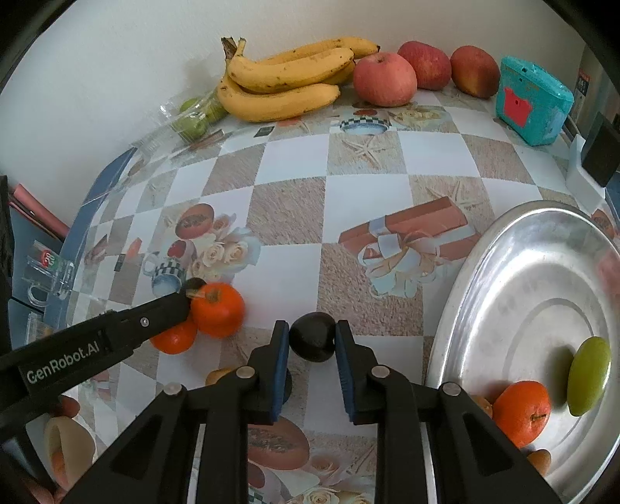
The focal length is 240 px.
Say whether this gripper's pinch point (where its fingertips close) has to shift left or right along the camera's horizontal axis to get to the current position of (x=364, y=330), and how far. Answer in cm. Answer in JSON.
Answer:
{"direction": "right", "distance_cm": 3.1}

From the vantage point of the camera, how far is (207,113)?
0.264 m

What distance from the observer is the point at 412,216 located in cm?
15.2

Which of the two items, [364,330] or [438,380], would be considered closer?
[438,380]

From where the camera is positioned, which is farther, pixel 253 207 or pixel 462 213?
pixel 253 207

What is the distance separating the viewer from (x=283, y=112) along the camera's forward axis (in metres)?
0.230

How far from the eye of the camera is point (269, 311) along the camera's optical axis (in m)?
0.155

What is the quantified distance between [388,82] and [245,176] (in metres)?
0.175

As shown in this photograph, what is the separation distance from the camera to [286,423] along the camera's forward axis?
0.122 metres

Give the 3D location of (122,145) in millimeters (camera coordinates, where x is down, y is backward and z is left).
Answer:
(-315, -415, 485)

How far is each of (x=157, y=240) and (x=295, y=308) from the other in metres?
0.179

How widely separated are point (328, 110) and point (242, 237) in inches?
7.17

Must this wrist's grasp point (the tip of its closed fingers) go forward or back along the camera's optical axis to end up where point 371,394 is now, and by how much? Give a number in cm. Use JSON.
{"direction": "back", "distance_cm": 5.8}

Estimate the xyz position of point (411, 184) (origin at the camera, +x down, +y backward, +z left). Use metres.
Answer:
(-0.063, -0.162, -0.078)

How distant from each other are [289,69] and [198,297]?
0.815ft

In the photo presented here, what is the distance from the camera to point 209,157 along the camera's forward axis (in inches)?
9.83

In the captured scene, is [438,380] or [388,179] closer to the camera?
[438,380]

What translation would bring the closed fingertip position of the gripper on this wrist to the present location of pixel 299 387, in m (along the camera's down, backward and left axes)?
(0.036, -0.001, 0.007)

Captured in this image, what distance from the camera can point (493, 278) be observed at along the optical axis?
112 millimetres

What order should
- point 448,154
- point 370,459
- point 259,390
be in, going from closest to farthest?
point 259,390, point 370,459, point 448,154

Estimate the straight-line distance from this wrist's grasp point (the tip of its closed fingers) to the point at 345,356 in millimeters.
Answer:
41

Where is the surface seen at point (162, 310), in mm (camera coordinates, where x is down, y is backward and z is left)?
(25, -115, 83)

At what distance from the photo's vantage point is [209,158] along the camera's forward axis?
0.249m

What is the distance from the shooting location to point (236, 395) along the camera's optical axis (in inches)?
2.57

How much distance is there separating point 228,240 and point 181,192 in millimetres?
116

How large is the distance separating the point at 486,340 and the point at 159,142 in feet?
1.684

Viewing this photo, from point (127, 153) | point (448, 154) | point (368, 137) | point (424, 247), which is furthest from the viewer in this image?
point (127, 153)
